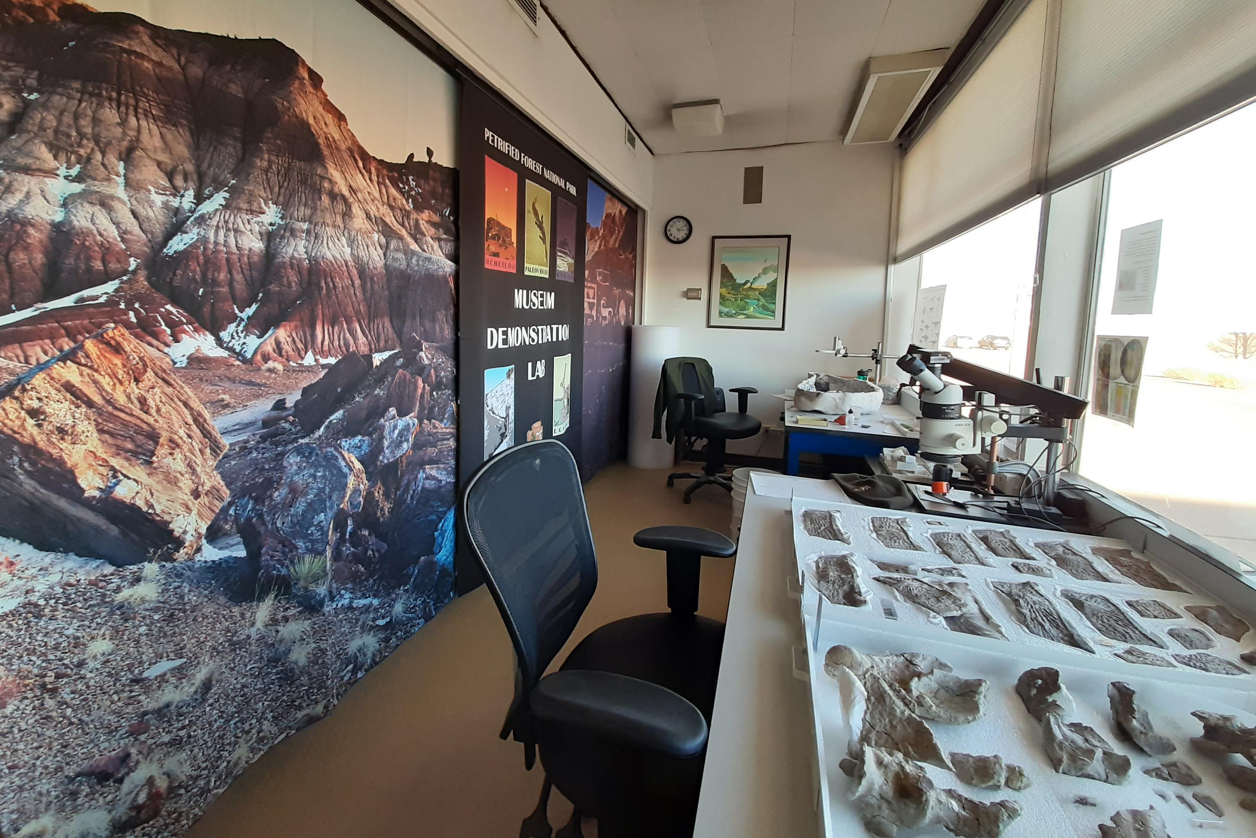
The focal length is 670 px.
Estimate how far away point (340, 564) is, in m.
2.504
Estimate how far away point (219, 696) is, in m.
2.100
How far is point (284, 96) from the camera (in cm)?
217.2
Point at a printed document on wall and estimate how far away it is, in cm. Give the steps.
Position in the image: (1137, 268)
Opposite edges: (1129, 313), (1148, 221)
Size in the image = √((1148 - 1129)² + (313 - 221)²) = 94 px
Real size ≈ 32.8 cm
Distance = focal length · real size / size in the image = 670 · 32.8 / 94 = 233.8 cm
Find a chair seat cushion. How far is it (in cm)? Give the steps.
Position in the image: (658, 653)
Opposite edges: (578, 644), (719, 662)
Size in the image = √((719 - 578)² + (662 - 644)²) = 142 px
Real size ≈ 42.2 cm
Distance = focal length · real size / size in the image = 670 · 42.2 / 142 = 199.1 cm
